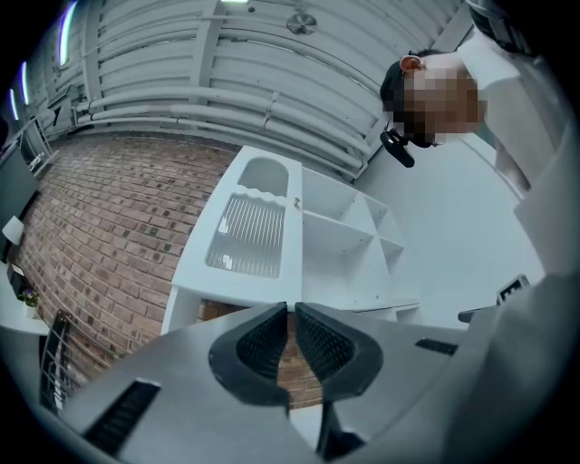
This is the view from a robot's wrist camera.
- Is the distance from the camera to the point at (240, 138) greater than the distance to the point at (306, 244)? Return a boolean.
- True
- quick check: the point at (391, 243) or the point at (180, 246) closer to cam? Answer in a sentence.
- The closer one is the point at (180, 246).
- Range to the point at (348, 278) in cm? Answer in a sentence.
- It's 69.6 centimetres away.
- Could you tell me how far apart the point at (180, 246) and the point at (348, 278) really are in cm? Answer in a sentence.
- The distance is about 87.7 centimetres.
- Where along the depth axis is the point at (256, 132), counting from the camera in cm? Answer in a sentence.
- It's 107.7 centimetres away.
